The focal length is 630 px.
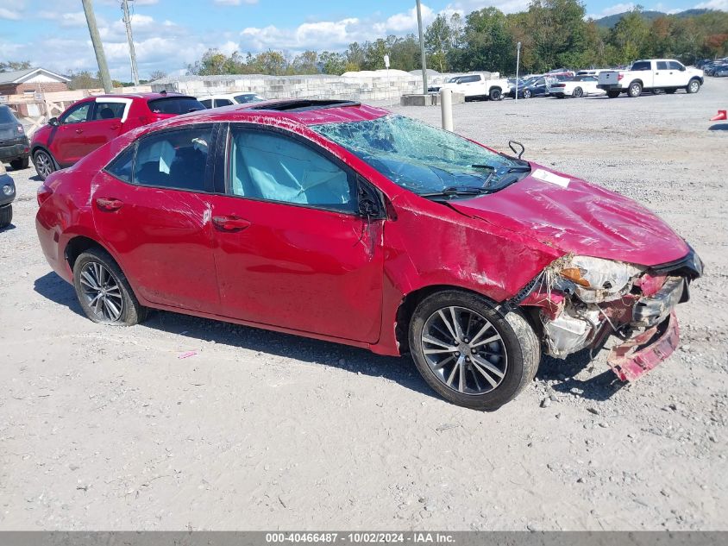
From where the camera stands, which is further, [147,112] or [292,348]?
[147,112]

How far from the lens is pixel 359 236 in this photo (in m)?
3.83

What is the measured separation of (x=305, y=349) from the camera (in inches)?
188

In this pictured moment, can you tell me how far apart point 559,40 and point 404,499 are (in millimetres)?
84598

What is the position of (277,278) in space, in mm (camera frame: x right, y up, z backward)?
(-572, -34, -4180)

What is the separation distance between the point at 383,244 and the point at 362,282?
0.28m

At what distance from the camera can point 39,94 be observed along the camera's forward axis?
3870 centimetres

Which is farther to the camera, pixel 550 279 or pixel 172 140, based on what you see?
pixel 172 140

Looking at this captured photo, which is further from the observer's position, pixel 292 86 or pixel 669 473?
pixel 292 86

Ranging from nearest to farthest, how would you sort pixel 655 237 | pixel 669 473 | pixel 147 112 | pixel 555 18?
pixel 669 473 → pixel 655 237 → pixel 147 112 → pixel 555 18

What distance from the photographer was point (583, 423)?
355 centimetres

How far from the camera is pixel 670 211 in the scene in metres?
7.67

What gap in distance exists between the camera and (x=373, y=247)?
379cm

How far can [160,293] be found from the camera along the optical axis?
16.0 feet

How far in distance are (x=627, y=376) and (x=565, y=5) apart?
8512 centimetres

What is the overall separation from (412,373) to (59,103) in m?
33.8

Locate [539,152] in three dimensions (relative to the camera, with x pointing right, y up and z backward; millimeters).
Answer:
(3790, 2607, -13677)

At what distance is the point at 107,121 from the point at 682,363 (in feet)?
37.9

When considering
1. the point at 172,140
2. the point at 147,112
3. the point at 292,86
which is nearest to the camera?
the point at 172,140

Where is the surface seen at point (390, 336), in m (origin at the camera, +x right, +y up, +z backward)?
(0.16, -0.39, -3.90)

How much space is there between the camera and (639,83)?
105 ft

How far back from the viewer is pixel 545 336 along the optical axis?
3.55 meters

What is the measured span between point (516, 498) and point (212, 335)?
296 centimetres
